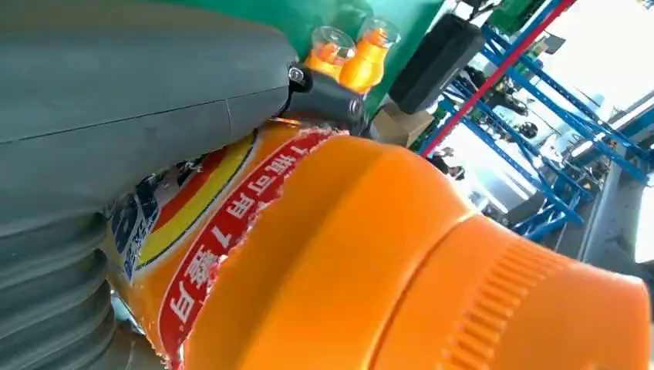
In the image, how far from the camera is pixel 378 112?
1043mm

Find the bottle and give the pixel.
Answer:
[386,254]

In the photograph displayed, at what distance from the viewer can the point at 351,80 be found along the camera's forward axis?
55.3 centimetres
